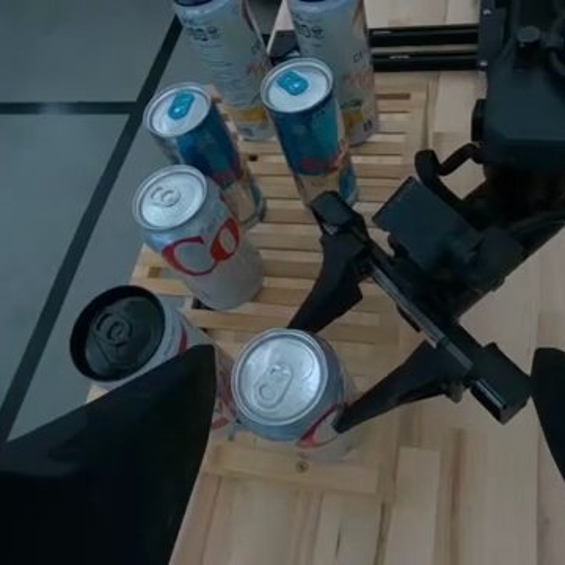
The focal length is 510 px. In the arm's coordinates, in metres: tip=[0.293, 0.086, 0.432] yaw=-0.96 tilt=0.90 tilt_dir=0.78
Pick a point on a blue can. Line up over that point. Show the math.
Blue can: at (185, 123)
Going straight down, the gripper lands at: (446, 539)
Gap right in the picture: about -0.146 m
Gap up in the picture: about 0.243 m
Picture right, in the arm's axes = (cos(yaw), sin(yaw)) = (cos(-0.96), sin(-0.96)) = (0.574, -0.819)
Picture up, in the arm's axes = (-sin(yaw), cos(yaw)) = (0.819, 0.574)
Move = gap right * picture right + gap up * picture up = -0.146 * (0.574, -0.819) + 0.243 * (0.819, 0.574) = (0.115, 0.259) m
Target = tip + move = (0.293, 0.086) + (0.115, 0.259) = (0.408, 0.345) m
Distance to move = sqrt(0.115^2 + 0.259^2) = 0.283 m
Lined up before the move (within 0.02 m)? 0.283 >= 0.02, so no
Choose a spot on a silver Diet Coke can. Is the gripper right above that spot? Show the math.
Silver Diet Coke can: at (294, 390)
Going straight down, the gripper lands at: (446, 539)
Gap right in the picture: about -0.065 m
Gap up in the picture: about 0.050 m
Picture right, in the arm's axes = (cos(yaw), sin(yaw)) = (cos(-0.96), sin(-0.96)) = (0.574, -0.819)
Picture up, in the arm's axes = (-sin(yaw), cos(yaw)) = (0.819, 0.574)
Move = gap right * picture right + gap up * picture up = -0.065 * (0.574, -0.819) + 0.050 * (0.819, 0.574) = (0.004, 0.082) m
Target = tip + move = (0.293, 0.086) + (0.004, 0.082) = (0.297, 0.168) m
Distance to move = sqrt(0.004^2 + 0.082^2) = 0.082 m
Lined up (within 0.02 m)? 0.082 >= 0.02, so no
